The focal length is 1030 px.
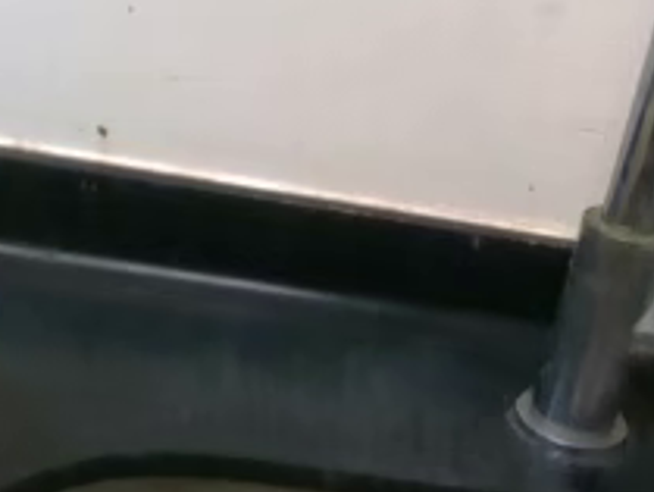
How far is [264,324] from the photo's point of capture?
1.509ft

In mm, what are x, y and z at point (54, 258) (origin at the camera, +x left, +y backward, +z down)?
(121, -488, 7)

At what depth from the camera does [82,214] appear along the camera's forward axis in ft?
1.588

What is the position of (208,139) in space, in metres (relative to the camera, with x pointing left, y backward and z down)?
(0.052, -0.484, -0.048)

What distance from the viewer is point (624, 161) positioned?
0.375 meters

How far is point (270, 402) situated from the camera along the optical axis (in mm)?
404

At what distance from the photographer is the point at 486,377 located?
17.30 inches

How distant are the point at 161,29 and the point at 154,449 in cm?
19.3

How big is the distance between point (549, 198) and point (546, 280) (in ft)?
0.128

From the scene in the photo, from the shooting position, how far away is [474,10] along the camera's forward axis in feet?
1.482

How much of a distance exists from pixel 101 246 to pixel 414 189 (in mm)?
146

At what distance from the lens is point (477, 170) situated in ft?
1.573

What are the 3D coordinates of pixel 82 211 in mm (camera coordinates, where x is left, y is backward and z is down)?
(107, -483, -15)

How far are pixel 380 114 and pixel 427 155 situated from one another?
29 mm

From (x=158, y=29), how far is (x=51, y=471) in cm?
20.6

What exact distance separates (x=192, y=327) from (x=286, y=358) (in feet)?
0.146

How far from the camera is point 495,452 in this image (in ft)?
1.277

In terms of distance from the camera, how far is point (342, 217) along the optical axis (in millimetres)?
477
